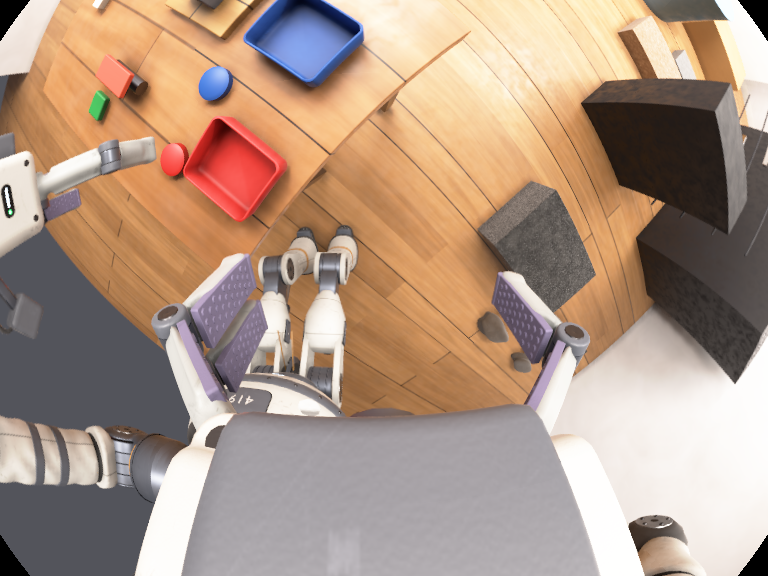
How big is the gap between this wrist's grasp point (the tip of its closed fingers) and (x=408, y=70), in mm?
261

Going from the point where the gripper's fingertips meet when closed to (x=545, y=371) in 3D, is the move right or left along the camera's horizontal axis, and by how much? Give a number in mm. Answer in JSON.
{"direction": "right", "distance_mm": 53}

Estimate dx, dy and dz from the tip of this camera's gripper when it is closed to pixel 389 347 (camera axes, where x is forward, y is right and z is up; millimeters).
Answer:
(1329, 33, -320)

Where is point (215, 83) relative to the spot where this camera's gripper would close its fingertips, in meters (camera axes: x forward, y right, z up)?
(0.078, -0.190, 0.235)

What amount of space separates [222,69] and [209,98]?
3.8 cm

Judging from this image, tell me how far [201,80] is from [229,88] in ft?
0.132

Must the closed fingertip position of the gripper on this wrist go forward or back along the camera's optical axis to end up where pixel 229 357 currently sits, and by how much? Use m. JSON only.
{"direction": "back", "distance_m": 0.034}

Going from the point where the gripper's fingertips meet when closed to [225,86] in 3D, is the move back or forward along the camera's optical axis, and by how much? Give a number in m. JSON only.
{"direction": "forward", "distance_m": 0.084}

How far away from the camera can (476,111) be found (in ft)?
2.907

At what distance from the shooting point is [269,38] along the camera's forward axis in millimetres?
199

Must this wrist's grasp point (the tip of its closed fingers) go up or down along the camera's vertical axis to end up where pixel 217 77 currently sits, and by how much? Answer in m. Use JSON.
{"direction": "up", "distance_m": 0.242}

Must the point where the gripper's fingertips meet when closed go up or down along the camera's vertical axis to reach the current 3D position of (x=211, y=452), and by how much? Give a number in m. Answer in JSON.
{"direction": "down", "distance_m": 0.028}

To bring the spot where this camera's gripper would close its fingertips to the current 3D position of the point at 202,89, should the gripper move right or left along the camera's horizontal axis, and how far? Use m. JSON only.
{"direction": "left", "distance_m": 0.209}

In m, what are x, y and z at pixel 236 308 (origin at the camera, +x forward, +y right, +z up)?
(0.107, -0.064, -0.009)

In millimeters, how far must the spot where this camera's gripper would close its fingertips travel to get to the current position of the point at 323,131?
230

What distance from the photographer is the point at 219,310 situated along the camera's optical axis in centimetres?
9.2

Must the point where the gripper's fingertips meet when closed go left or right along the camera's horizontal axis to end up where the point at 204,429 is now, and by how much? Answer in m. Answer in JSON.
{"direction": "left", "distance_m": 0.032}

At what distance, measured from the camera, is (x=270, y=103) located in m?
0.245

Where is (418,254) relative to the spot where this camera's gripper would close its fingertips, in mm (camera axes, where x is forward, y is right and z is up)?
(1062, 155, 148)

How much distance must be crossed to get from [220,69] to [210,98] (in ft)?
0.122
